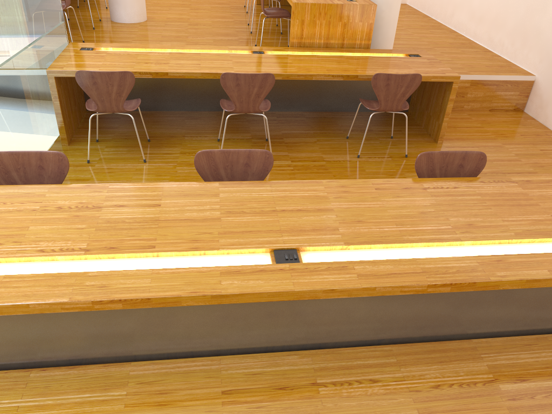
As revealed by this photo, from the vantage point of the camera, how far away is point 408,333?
1.89 m

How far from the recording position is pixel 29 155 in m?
2.22

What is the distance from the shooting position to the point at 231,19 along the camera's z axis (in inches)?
242

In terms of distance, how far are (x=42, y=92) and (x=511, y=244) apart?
10.8ft

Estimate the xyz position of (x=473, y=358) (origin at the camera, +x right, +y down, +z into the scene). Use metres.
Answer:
(0.76, 0.59, 1.85)

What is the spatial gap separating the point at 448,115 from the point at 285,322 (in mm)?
2960

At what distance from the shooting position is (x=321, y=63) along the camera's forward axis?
3.95 meters

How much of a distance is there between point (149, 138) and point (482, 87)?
3297 mm

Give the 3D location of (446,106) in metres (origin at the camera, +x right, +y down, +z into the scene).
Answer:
(1.43, -0.85, 4.03)

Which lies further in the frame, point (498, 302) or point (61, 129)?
point (61, 129)

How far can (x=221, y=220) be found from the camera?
6.53 feet

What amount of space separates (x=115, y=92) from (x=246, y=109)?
93cm

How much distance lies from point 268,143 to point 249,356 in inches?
97.6

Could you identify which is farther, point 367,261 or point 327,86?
point 327,86

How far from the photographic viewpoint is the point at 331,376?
1.74m

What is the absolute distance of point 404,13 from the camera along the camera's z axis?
715 cm

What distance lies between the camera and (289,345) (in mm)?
1831

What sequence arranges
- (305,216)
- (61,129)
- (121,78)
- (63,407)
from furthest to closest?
(61,129)
(121,78)
(305,216)
(63,407)

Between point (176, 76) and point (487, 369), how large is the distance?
2840 mm

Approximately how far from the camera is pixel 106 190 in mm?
2133

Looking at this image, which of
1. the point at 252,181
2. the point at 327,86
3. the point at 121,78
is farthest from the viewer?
the point at 327,86

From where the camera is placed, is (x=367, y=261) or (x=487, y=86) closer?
(x=367, y=261)

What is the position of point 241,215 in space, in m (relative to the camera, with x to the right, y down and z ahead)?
(-0.15, 0.04, 2.03)
